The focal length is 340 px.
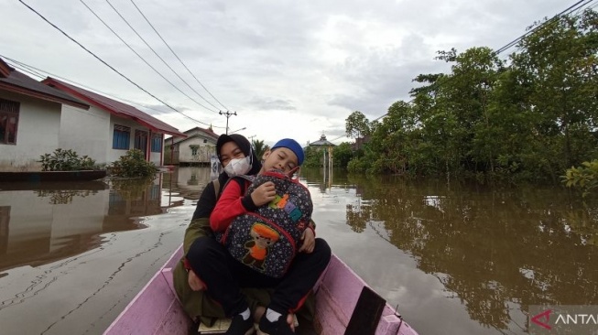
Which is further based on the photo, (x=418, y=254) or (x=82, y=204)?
(x=82, y=204)

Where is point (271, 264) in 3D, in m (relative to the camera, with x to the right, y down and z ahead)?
(-0.15, 0.54, 1.87)

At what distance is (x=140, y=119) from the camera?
18.0 metres

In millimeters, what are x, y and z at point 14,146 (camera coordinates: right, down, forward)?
(-9351, -677, 11070)

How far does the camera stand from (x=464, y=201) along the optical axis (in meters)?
9.60

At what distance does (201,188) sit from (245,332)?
37.2 ft

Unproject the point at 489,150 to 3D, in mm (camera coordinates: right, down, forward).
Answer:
(9277, -825, 16422)

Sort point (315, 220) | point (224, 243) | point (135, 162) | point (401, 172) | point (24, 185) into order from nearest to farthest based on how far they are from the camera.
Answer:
point (224, 243), point (315, 220), point (24, 185), point (135, 162), point (401, 172)

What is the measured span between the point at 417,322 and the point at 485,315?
0.64 m

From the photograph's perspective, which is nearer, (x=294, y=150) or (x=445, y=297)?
(x=294, y=150)

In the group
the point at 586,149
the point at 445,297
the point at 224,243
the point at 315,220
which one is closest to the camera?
the point at 224,243

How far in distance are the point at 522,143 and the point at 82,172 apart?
17579mm

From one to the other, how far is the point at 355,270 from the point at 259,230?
2.41 m

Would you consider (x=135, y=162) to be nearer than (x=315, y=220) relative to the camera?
No

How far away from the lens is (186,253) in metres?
1.89

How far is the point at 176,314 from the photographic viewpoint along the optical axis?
2.03m

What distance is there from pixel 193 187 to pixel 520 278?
37.1ft

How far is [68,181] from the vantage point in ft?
38.6

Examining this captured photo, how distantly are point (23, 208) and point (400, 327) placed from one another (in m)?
7.60

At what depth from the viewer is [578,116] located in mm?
12047

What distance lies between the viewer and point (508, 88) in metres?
13.9

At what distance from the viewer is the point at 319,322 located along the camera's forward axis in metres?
2.19

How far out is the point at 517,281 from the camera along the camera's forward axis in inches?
140
